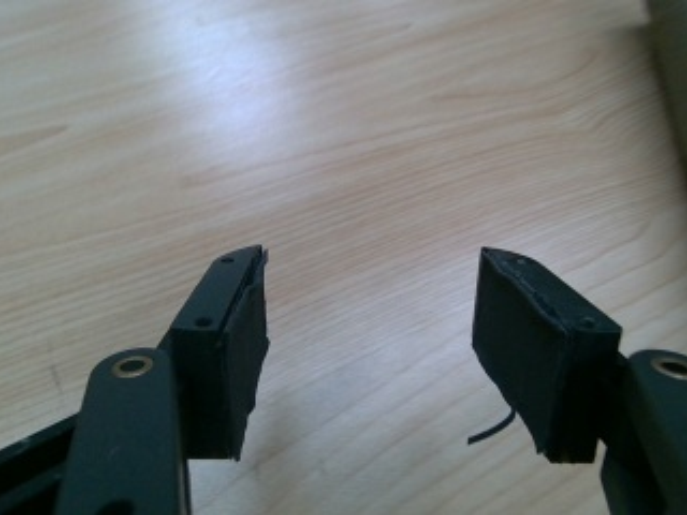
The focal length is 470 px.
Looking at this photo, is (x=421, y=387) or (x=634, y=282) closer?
(x=421, y=387)

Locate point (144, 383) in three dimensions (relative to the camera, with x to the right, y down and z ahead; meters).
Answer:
(-0.028, 0.017, 0.064)

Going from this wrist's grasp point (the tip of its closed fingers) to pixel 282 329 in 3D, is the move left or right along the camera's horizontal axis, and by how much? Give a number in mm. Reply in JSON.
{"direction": "left", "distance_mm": 26}

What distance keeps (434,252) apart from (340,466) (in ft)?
0.256

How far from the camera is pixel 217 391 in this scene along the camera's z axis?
2.86 inches

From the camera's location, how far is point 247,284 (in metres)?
0.089

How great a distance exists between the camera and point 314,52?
0.230 m

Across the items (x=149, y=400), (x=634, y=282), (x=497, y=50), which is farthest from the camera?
(x=497, y=50)

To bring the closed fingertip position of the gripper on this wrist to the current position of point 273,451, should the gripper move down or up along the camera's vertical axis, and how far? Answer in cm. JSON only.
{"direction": "down", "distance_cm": 4.5}

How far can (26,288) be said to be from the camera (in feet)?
0.488

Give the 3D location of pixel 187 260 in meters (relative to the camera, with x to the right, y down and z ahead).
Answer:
(-0.053, 0.001, 0.158)

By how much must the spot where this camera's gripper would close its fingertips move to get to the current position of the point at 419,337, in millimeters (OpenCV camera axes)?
(17, 18, 32)

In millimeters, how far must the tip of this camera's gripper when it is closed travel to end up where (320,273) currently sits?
46

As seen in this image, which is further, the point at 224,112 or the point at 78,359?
the point at 224,112

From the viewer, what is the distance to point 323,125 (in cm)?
20.0

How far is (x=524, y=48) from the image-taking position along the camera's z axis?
0.239 metres

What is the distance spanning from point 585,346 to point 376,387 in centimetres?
7.5

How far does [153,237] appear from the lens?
0.162 meters

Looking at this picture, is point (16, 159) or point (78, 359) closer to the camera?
point (78, 359)

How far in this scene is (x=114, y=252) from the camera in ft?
0.519

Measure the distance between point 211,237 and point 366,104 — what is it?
0.312 ft

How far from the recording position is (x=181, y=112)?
0.201 meters

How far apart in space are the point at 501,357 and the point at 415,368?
52mm

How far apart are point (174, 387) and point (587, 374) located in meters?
0.061

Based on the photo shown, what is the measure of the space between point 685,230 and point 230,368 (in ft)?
0.588

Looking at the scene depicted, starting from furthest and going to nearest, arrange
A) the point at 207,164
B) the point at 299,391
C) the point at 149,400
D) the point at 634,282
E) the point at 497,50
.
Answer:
the point at 497,50 → the point at 207,164 → the point at 634,282 → the point at 299,391 → the point at 149,400

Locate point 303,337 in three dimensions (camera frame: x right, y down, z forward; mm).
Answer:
(-12, 25, 144)
